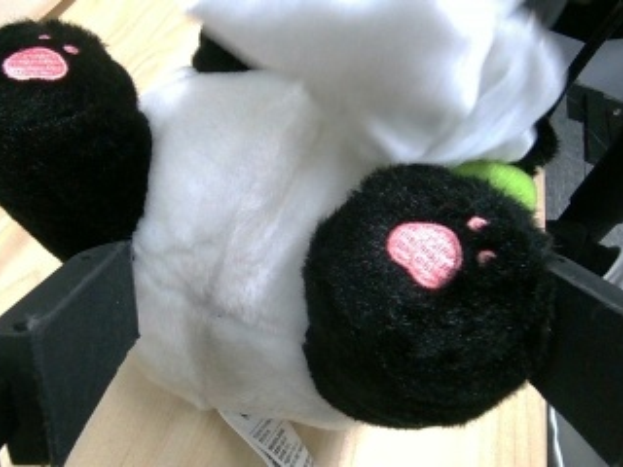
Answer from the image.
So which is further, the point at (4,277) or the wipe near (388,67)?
the point at (4,277)
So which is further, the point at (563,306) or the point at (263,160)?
the point at (263,160)
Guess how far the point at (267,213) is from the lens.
around 3.6 inches
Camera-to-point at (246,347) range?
around 3.7 inches
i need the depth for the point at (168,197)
around 3.8 inches
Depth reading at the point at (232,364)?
around 3.8 inches
